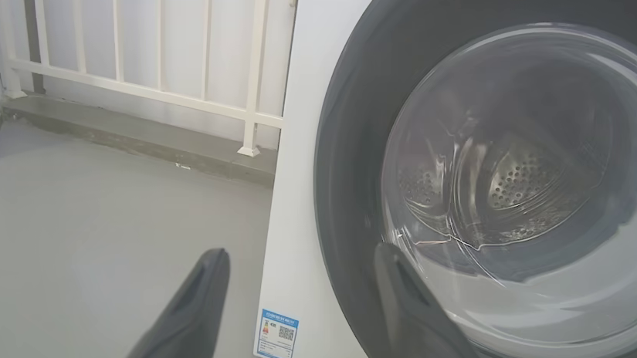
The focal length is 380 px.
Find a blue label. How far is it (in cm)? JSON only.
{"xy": [278, 336], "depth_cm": 64.2}
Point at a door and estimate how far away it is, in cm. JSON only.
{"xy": [352, 150], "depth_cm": 46.8}
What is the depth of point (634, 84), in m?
0.392
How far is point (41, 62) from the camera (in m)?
1.483
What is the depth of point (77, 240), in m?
0.916
